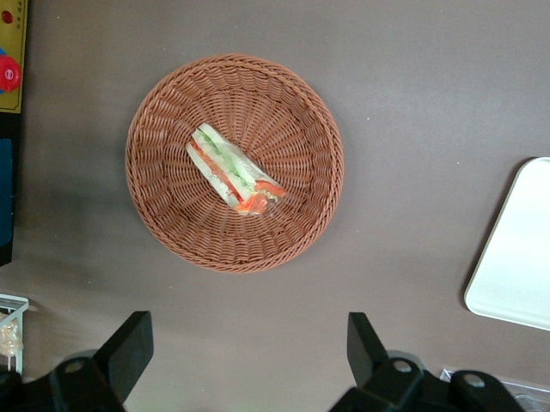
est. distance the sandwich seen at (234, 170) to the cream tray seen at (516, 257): 18.4 in.
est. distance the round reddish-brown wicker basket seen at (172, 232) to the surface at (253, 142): 6.9 in.
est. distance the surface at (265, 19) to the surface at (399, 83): 8.0 in.
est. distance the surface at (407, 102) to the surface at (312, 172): 6.5 in.
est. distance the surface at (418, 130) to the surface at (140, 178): 15.7 in.
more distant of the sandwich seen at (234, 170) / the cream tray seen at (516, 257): The cream tray.
